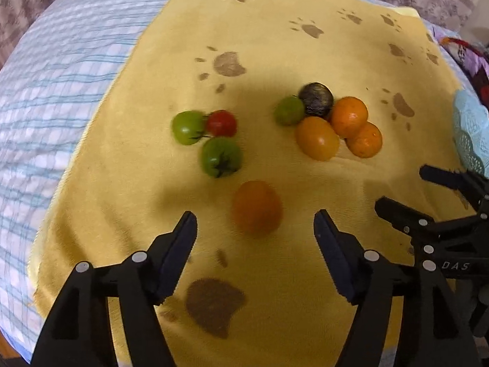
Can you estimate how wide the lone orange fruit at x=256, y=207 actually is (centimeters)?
3.7
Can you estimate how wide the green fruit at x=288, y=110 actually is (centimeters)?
3.3
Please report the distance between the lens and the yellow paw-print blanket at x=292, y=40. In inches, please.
10.7
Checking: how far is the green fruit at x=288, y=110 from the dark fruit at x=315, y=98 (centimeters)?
3.7
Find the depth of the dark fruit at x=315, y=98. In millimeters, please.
210
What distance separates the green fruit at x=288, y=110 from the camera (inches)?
7.8
